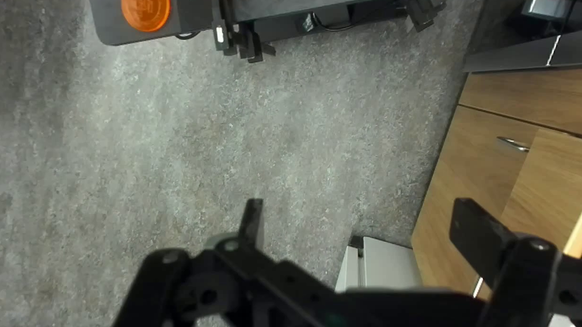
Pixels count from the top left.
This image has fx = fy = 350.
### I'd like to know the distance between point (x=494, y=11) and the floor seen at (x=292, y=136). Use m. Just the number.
0.72

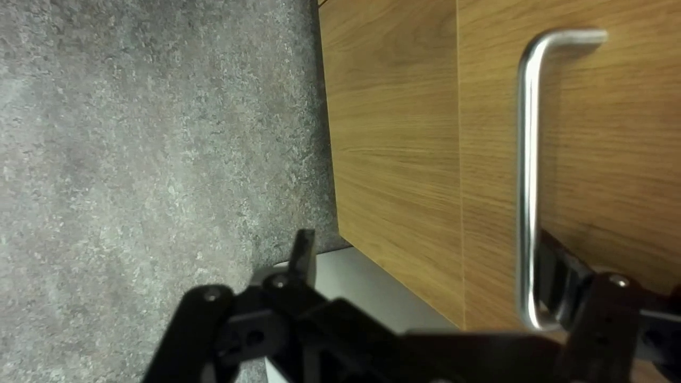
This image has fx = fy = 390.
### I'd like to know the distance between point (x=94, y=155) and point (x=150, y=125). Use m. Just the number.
0.11

